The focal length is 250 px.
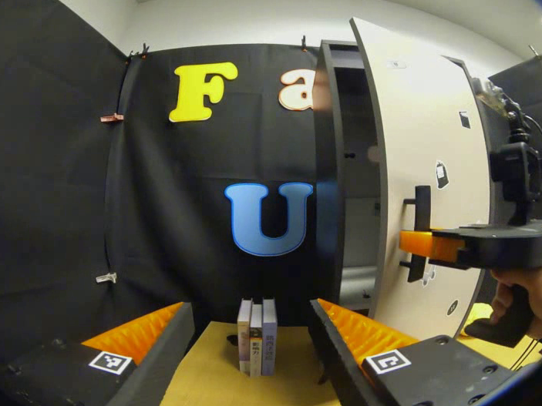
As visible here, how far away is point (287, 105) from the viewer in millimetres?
896

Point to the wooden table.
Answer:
(227,400)

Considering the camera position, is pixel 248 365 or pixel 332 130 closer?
pixel 332 130

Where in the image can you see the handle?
[423,206]

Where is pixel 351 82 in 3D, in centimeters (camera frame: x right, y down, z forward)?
(22.3, -35.9, 56.4)

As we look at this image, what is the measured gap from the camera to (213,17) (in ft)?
2.960

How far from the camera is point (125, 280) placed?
2.733ft

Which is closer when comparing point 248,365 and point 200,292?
point 248,365

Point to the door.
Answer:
(422, 162)

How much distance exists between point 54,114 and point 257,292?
0.998 m

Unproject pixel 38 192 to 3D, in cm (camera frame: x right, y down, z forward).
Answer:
(-65.3, -2.0, 46.3)

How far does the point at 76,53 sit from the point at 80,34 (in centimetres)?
9.9

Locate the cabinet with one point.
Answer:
[347, 169]

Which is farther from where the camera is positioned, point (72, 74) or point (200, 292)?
point (200, 292)

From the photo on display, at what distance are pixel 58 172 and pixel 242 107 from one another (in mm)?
716

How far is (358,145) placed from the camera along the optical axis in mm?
724

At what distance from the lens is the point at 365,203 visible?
0.723m

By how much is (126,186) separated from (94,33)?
2.438ft

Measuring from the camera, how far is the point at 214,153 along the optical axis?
2.848 ft

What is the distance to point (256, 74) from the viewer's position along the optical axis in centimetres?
88.6

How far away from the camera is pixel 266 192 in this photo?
34.03 inches
